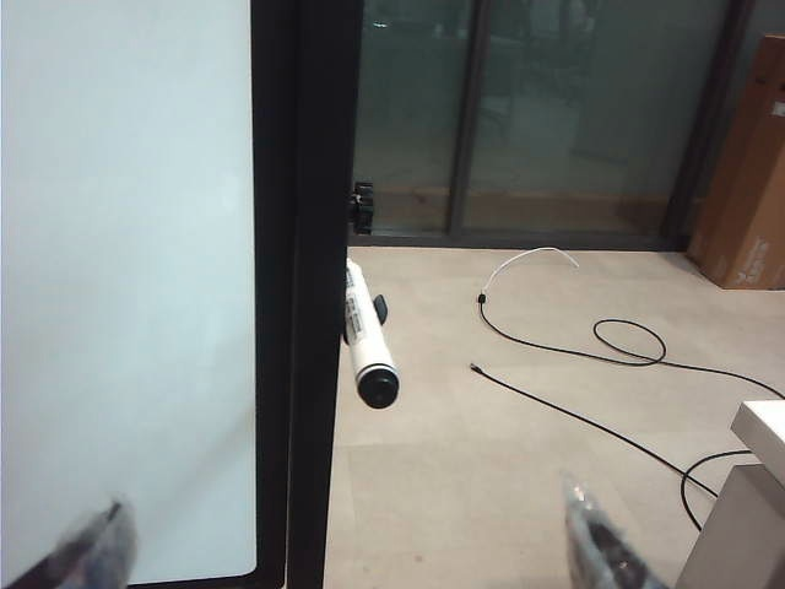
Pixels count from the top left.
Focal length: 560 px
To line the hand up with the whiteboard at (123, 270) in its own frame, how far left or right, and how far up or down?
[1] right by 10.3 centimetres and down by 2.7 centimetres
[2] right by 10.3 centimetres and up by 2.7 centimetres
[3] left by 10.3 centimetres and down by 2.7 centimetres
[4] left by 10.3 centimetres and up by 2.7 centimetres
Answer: 3
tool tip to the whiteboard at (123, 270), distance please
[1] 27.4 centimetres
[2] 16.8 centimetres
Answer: 2
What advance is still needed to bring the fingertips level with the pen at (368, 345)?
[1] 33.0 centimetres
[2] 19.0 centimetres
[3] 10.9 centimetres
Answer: 3
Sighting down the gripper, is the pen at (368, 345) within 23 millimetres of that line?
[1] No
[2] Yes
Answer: 1
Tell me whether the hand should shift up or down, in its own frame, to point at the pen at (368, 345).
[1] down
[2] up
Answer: 1
